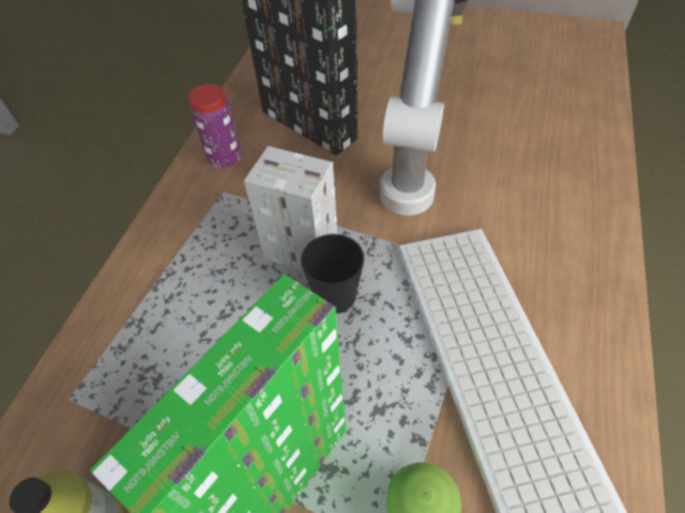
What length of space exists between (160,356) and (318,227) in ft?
0.89

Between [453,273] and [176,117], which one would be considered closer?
[453,273]

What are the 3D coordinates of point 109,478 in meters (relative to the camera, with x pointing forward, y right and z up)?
(0.317, -0.143, -0.136)

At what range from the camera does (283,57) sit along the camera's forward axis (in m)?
0.83

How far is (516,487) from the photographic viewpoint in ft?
1.84

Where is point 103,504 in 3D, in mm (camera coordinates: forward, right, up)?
(527, -244, -253)

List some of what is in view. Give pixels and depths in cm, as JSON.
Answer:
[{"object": "jar", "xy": [215, 125], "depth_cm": 81.8}, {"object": "cup", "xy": [334, 267], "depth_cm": 72.4}, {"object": "keyboard", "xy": [504, 383], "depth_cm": 62.8}, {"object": "box", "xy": [290, 202], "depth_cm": 64.2}]

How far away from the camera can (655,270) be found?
1.70m

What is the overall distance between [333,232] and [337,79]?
0.785 ft

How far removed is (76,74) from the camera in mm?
2481

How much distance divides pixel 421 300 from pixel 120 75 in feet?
7.55

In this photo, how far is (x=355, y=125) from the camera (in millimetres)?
899

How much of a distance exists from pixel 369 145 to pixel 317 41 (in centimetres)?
22.2

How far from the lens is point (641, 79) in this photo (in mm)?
2302

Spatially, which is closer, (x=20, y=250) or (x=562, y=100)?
(x=562, y=100)

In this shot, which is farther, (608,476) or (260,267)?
(260,267)

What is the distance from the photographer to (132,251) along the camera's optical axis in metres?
0.79

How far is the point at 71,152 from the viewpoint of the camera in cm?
214.7
